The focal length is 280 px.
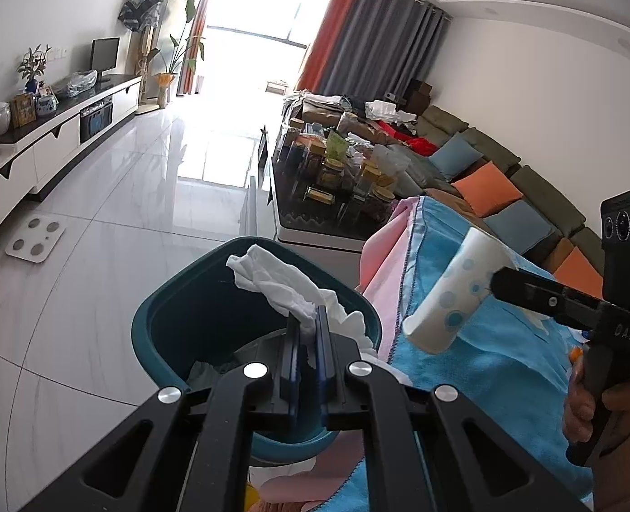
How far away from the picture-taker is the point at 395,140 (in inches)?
94.07

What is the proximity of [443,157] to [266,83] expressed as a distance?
2.63m

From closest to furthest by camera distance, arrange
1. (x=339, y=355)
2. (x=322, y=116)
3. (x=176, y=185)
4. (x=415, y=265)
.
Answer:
1. (x=339, y=355)
2. (x=415, y=265)
3. (x=176, y=185)
4. (x=322, y=116)

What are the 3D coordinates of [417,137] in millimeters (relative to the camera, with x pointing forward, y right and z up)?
(2655, 1118, 1258)

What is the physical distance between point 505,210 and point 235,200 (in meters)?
1.83

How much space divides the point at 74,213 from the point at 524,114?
3.41 metres

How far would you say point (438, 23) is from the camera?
2.50 m

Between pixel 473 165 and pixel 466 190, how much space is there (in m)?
0.31

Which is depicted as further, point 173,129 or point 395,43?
point 395,43

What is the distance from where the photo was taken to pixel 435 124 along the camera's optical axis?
257.7 cm

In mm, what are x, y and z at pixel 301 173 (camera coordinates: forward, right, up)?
(1165, -55, 354)

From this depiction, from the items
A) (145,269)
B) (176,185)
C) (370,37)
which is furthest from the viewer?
(370,37)

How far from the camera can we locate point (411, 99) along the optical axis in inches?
118.73

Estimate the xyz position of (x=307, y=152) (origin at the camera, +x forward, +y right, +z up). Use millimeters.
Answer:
(1143, -29, 448)

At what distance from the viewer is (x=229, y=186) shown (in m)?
1.69

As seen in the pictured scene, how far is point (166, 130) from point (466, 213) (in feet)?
8.16

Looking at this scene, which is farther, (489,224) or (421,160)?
(421,160)

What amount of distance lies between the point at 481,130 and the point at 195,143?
2.73 m

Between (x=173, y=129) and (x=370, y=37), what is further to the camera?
(x=370, y=37)

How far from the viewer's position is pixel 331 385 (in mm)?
76

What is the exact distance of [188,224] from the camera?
1.29 metres

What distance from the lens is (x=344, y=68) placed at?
297.5 centimetres

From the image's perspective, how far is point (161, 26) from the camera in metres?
1.76
